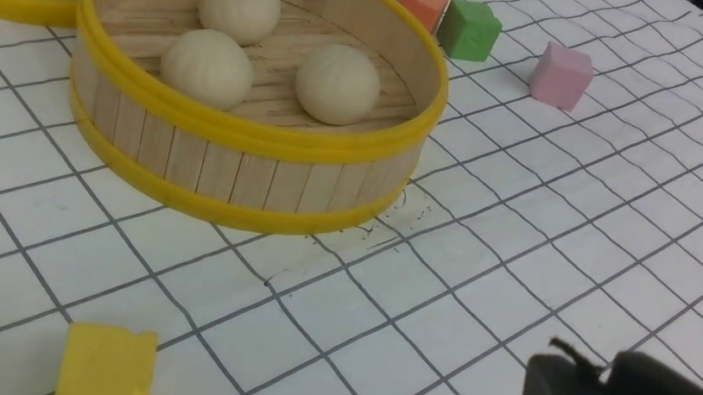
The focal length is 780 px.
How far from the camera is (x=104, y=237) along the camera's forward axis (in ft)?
1.253

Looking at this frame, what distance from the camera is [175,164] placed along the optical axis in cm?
39.7

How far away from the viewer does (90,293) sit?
354mm

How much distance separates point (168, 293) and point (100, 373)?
0.085 m

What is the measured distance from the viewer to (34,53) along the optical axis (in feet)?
1.553

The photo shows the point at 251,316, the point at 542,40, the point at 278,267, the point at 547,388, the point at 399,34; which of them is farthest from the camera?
the point at 542,40

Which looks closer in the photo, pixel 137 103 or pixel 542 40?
pixel 137 103

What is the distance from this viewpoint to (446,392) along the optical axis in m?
0.379

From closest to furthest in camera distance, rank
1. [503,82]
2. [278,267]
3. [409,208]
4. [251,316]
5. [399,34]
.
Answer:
[251,316] → [278,267] → [409,208] → [399,34] → [503,82]

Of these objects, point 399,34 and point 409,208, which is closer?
point 409,208

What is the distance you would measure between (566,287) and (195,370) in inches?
9.36

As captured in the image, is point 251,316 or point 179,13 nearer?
point 251,316

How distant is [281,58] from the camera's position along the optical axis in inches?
20.03

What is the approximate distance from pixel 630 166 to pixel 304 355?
1.151 feet

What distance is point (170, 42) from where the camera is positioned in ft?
1.572

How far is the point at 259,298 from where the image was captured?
38.5cm

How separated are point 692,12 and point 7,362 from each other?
34.01 inches

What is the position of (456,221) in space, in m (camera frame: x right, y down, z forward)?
(0.064, 0.015, 0.487)

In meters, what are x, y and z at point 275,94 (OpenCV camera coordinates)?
(-0.046, -0.064, 0.478)

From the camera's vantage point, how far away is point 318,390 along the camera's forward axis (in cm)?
35.5

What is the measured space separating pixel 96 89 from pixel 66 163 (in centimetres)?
4.3

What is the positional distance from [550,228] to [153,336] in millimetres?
294

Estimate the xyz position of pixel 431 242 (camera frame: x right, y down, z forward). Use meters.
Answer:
(0.047, 0.027, 0.462)
